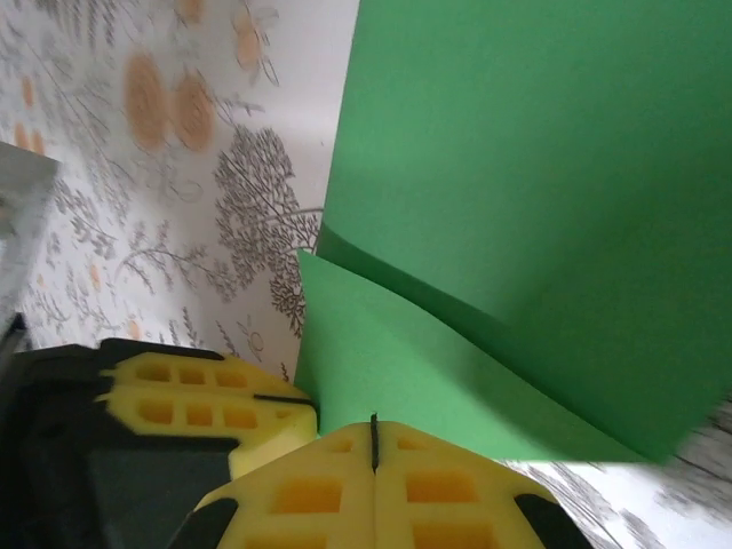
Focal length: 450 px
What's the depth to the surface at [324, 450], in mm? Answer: 77 mm
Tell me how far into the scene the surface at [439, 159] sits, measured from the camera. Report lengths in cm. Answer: 10.4 cm
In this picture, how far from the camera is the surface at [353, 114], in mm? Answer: 118 mm
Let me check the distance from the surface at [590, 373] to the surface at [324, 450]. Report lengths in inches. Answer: 2.2 in
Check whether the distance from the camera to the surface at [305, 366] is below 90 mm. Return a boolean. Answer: false
